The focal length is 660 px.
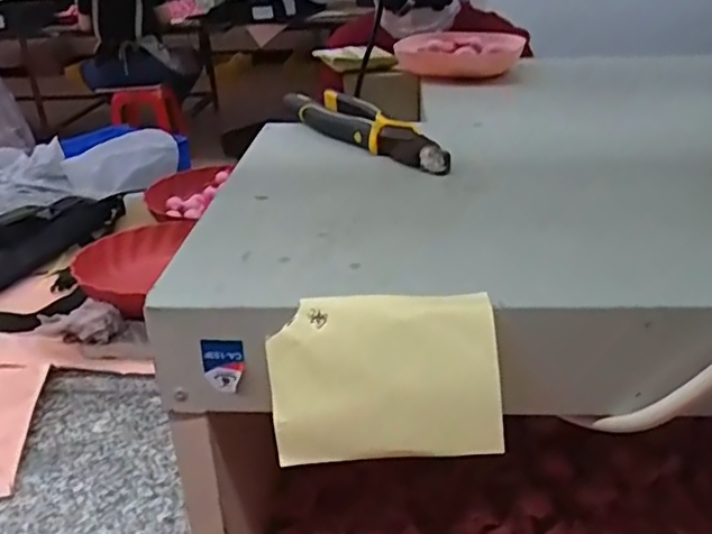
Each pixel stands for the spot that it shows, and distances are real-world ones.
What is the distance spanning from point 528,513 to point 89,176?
1.891 meters

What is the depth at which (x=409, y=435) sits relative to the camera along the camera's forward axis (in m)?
0.288

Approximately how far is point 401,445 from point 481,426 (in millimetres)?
36

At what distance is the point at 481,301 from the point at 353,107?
0.307 meters

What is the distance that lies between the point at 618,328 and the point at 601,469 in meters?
0.259

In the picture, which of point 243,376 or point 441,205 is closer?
point 243,376

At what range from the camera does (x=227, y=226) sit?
36.1 cm

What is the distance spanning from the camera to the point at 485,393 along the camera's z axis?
11.17 inches

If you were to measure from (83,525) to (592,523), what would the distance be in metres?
0.396

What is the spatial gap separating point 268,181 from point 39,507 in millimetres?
352

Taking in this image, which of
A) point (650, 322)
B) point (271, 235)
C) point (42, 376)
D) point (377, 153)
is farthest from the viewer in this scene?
point (42, 376)

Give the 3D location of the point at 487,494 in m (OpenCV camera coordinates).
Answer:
(0.098, 0.170, 0.493)

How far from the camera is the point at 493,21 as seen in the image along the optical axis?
1280 millimetres

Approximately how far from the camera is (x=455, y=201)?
0.415 metres

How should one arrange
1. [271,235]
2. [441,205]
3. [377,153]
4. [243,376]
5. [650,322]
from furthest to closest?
[377,153] → [441,205] → [271,235] → [243,376] → [650,322]

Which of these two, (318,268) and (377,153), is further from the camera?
(377,153)

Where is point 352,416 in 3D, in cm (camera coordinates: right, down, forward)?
(-0.2, 6.6, 28.9)

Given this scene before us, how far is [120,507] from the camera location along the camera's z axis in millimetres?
551

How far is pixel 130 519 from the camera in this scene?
0.538 meters

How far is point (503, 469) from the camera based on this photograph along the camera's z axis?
495 mm

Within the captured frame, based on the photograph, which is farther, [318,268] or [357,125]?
[357,125]

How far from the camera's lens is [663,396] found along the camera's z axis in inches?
11.53

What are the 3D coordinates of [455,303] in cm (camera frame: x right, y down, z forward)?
(4.2, 1.6, 28.1)
